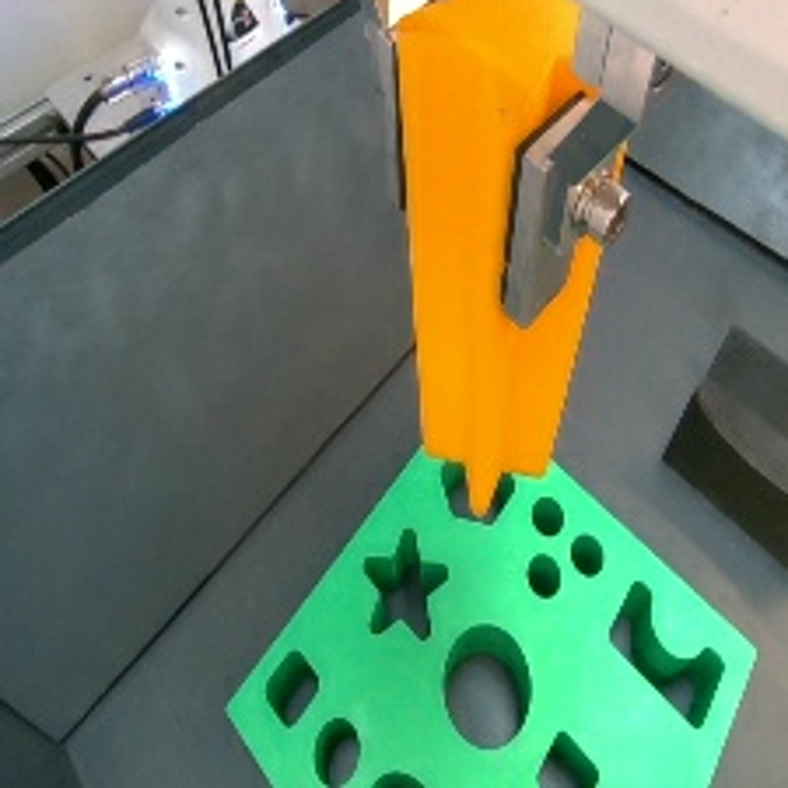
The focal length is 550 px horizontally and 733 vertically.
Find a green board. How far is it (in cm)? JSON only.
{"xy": [667, 719], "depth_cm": 31.7}
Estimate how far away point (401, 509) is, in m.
0.380
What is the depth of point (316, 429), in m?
0.450
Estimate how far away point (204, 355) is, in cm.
40.2
